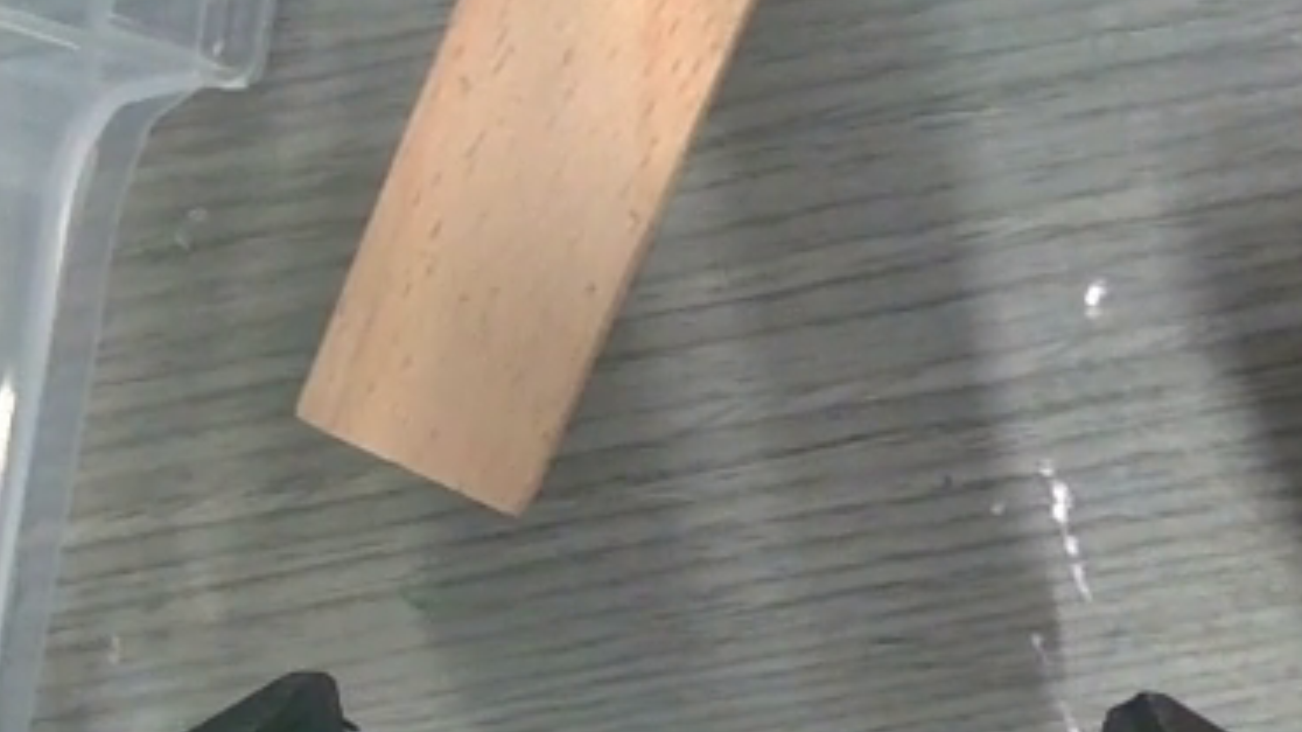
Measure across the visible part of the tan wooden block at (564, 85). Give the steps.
Real size: about 2.4 cm
Opposite edges: (445, 32), (691, 142)
Size in pixels = sqrt((691 - 445)^2 + (142 - 32)^2) = 269 px
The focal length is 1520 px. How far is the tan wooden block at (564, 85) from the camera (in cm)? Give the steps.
Depth = focal length * real size / size in pixels = 1520 * 2.4 / 269 = 13.6 cm
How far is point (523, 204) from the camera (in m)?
0.14
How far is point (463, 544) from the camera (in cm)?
16.4
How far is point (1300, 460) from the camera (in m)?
0.16
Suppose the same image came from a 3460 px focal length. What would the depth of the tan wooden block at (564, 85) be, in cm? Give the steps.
Depth = focal length * real size / size in pixels = 3460 * 2.4 / 269 = 30.9 cm
